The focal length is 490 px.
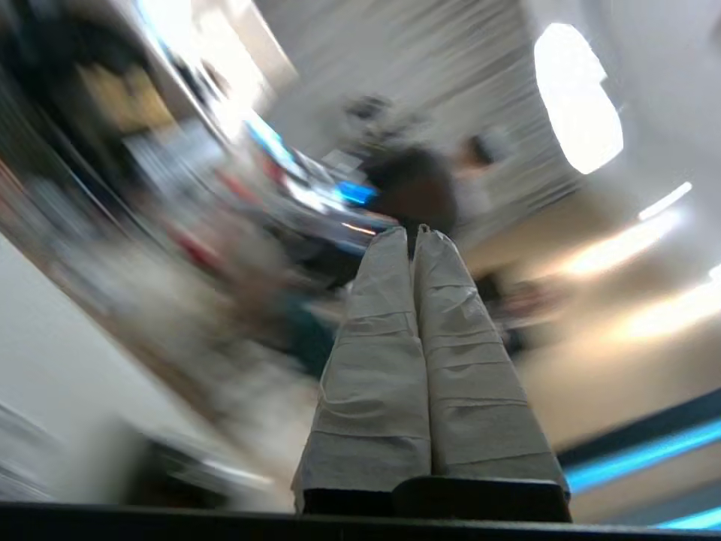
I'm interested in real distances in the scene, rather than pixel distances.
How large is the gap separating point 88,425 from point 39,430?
0.07 meters

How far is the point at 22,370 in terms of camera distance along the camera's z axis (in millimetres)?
642

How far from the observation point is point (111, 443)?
71.4 centimetres

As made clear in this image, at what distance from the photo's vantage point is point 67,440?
2.145 feet

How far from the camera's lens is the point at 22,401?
0.62m

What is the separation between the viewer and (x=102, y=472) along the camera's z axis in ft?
2.23

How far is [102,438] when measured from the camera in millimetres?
705

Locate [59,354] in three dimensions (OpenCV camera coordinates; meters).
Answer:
(-0.444, 0.124, 0.706)

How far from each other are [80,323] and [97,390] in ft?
0.36

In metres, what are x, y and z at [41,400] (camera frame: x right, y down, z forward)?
(-0.432, 0.175, 0.647)

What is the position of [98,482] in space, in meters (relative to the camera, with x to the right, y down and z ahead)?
(-0.365, 0.295, 0.666)

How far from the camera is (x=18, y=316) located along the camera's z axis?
67.2 cm

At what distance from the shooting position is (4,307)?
66.0 cm

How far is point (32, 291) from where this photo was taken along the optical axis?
71.1cm
